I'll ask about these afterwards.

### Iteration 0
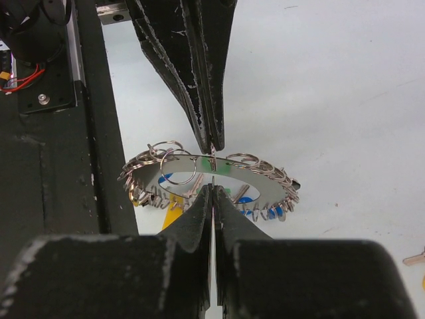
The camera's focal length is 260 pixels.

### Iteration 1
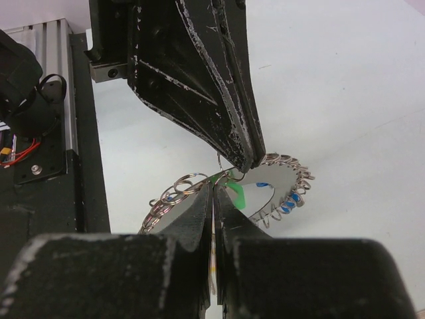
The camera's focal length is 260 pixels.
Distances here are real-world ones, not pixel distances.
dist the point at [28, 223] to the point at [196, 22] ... 363 mm
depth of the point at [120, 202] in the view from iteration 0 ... 325 mm
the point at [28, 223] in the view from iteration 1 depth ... 342 mm
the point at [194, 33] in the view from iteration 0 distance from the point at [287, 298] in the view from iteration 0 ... 110 mm
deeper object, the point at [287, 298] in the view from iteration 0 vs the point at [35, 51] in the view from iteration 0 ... the point at [35, 51] in the view from iteration 0
